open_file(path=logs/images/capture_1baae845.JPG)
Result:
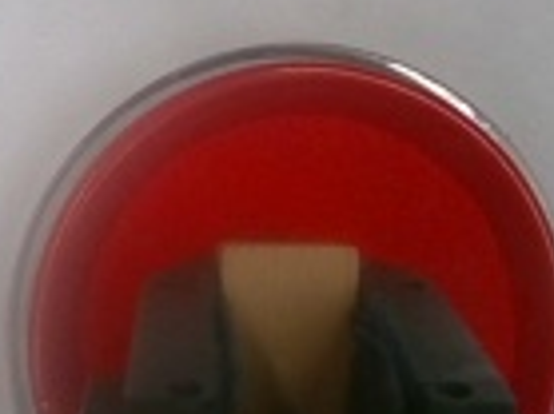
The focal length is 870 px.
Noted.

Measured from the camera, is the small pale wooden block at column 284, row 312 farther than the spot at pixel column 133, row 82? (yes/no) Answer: No.
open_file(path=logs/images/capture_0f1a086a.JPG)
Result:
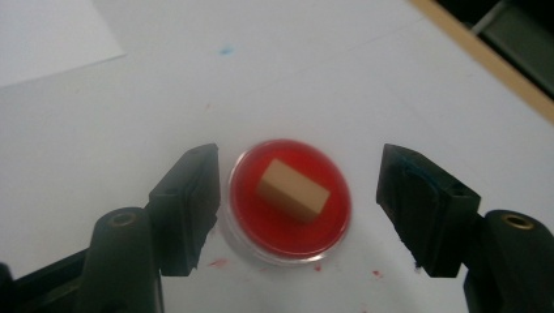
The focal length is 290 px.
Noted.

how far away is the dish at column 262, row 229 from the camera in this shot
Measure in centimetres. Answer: 15.4
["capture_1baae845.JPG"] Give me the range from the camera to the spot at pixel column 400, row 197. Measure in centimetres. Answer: 12.5
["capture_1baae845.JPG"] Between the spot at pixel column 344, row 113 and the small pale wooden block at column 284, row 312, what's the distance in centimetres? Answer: 3.5
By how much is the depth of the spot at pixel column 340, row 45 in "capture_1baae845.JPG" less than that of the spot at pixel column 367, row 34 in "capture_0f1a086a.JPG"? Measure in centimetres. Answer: 15.4
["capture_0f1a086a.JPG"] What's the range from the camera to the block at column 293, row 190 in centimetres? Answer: 14.4
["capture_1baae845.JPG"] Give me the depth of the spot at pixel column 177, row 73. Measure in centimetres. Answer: 12.7
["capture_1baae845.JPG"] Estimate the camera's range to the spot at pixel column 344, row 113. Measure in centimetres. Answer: 12.1
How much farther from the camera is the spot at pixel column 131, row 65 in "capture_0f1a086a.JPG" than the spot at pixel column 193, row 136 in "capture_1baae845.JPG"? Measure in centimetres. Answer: 8.2
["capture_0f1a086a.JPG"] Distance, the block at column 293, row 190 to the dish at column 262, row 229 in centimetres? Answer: 3.0
